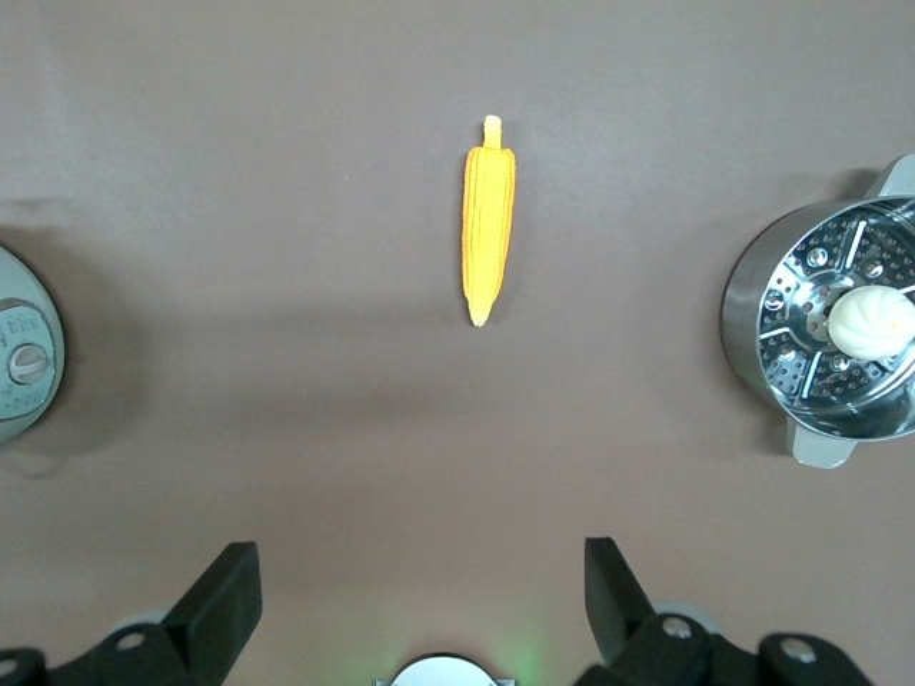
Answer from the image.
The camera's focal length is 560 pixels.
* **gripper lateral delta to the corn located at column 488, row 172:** 41 mm to the right.
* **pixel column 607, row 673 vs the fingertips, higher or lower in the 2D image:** Lower.
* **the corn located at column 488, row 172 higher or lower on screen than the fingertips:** Higher.
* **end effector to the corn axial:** 393 mm.
